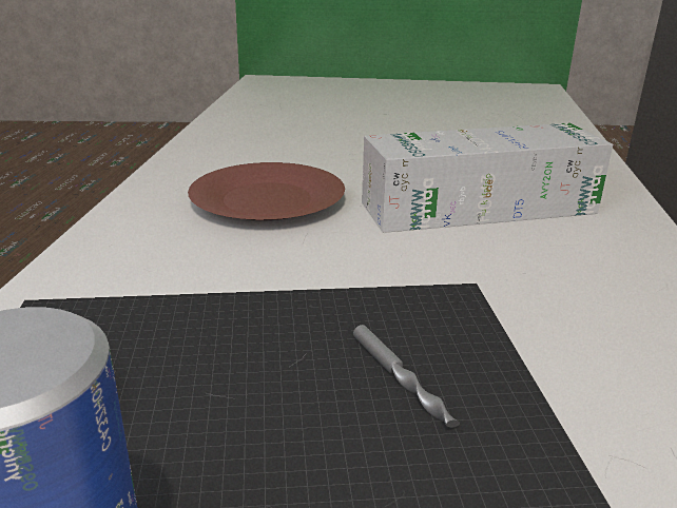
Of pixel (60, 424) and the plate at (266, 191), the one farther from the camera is the plate at (266, 191).
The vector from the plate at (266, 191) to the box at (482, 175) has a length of 21.5cm.
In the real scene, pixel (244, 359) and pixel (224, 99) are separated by 68.9cm, point to point.
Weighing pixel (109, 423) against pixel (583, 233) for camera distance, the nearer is pixel (109, 423).
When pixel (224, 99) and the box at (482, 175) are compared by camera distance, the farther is pixel (224, 99).
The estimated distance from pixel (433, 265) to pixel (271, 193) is 20.3cm.
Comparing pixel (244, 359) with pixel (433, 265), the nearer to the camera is pixel (244, 359).
